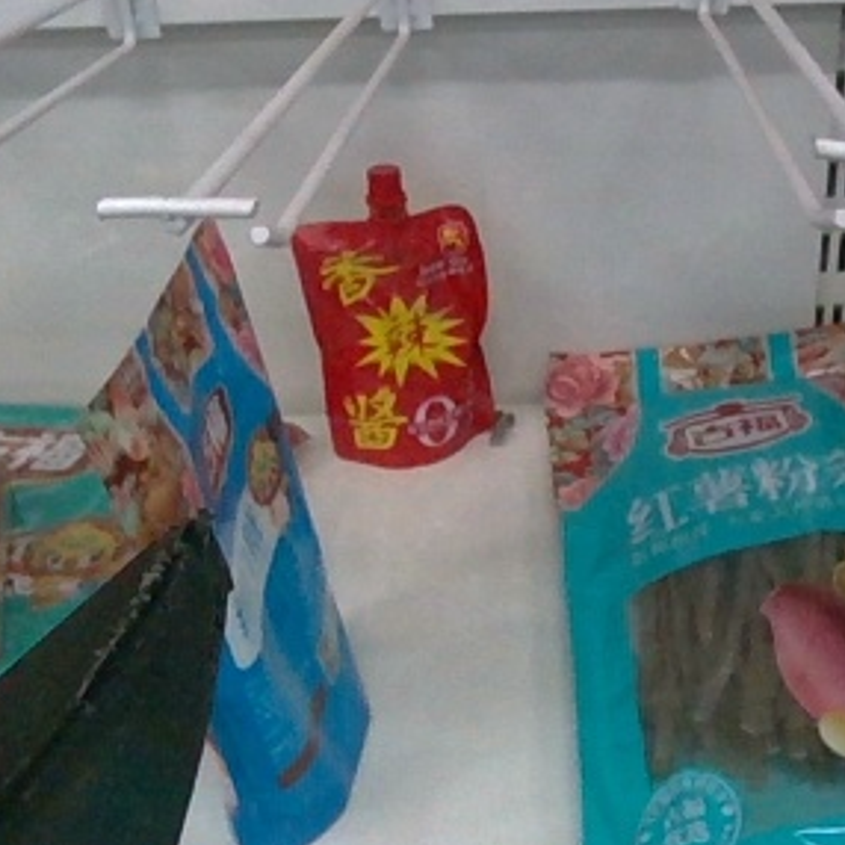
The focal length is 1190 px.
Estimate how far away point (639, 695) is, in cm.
49.9
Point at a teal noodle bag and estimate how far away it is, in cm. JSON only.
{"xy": [828, 660], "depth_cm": 48.0}
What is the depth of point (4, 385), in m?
0.702
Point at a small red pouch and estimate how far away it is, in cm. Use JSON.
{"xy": [394, 323], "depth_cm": 64.3}
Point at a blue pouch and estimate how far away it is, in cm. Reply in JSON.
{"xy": [264, 601], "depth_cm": 43.7}
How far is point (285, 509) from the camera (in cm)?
47.5
